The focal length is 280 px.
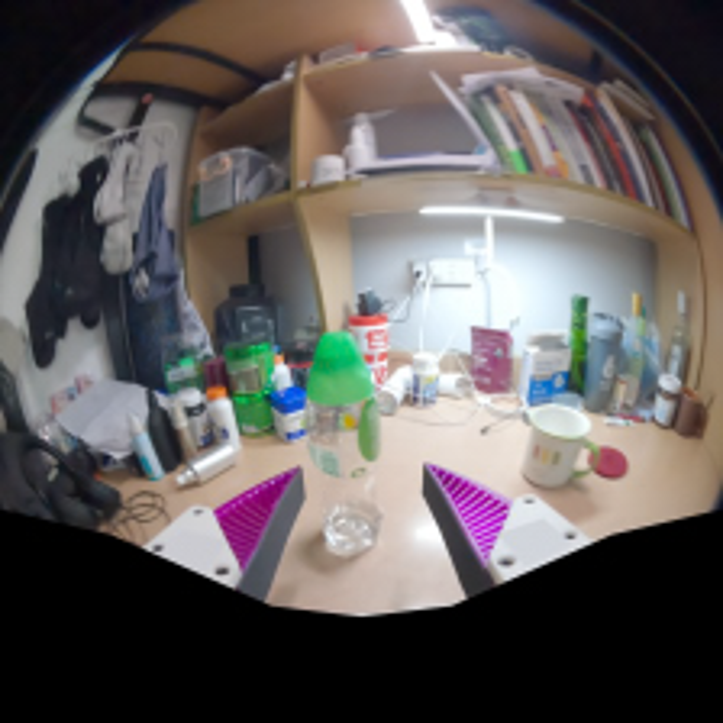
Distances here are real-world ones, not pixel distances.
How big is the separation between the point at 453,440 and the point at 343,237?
0.55 metres

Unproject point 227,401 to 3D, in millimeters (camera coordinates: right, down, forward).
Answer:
(-231, 72, 445)

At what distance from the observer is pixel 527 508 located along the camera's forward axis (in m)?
0.08

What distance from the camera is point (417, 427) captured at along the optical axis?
0.52 meters

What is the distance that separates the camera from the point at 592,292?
623 millimetres

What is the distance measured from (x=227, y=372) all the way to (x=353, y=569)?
1.282ft

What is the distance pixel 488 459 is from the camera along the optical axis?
396mm

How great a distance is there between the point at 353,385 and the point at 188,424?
338mm

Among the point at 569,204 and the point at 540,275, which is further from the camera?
the point at 540,275

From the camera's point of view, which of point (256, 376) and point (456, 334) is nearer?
point (256, 376)

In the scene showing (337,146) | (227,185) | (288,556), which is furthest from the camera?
(337,146)

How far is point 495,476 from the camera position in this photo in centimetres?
35.4

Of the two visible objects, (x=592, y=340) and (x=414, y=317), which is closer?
(x=592, y=340)

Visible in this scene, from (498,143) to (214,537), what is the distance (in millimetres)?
648

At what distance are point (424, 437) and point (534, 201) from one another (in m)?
0.52

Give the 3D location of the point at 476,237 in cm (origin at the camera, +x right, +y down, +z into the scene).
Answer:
(33.1, -35.6, 71.6)

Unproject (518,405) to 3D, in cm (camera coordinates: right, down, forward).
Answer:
(34.5, 9.9, 55.0)

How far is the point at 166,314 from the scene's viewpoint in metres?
0.53

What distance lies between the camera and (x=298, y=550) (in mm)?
255

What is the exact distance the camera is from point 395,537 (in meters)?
0.27

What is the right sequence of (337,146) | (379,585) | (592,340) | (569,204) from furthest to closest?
1. (337,146)
2. (592,340)
3. (569,204)
4. (379,585)

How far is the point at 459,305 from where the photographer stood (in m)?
0.78

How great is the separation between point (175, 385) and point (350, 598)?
0.51 metres
